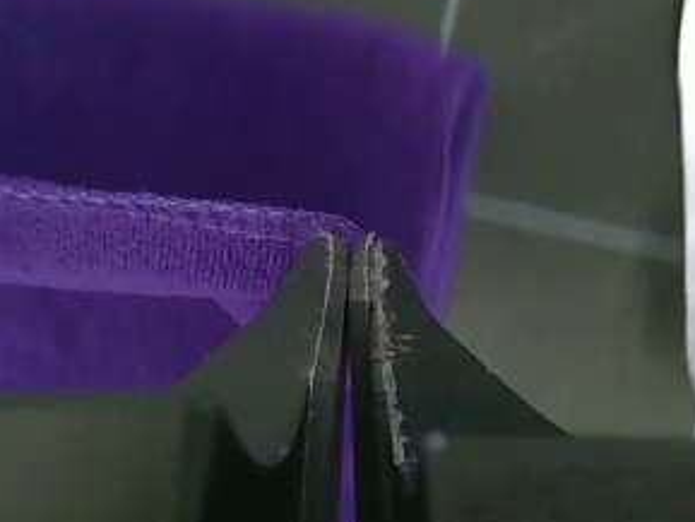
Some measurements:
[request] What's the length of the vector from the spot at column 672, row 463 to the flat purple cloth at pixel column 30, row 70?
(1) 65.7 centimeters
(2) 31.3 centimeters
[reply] 2
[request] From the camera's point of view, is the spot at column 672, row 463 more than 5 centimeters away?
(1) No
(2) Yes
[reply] 1
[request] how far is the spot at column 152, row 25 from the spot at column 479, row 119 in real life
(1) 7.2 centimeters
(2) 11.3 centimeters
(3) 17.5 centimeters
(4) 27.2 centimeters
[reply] 2
